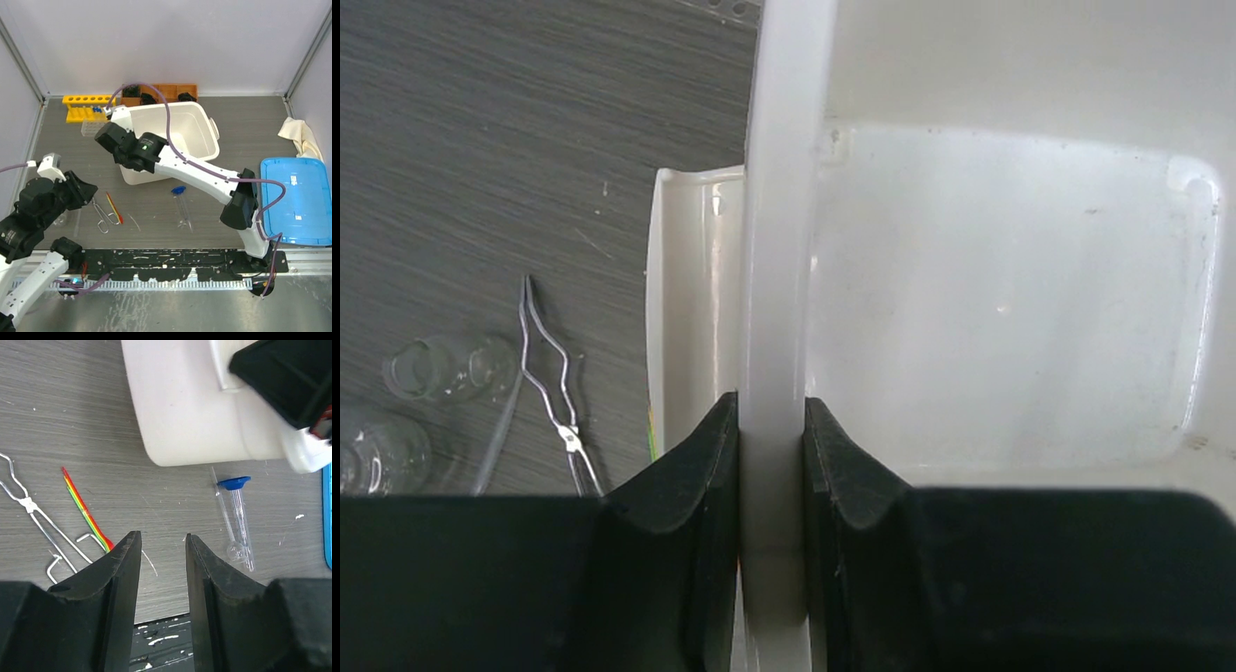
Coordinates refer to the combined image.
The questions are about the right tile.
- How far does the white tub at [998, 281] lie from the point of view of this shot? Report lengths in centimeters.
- 29.3 cm
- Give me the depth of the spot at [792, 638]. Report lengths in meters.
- 0.117 m
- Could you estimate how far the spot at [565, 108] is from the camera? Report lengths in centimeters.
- 39.1 cm
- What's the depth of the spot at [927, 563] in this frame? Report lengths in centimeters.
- 3.2 cm
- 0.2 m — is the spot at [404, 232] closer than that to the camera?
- no
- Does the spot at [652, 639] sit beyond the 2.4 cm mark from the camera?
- yes
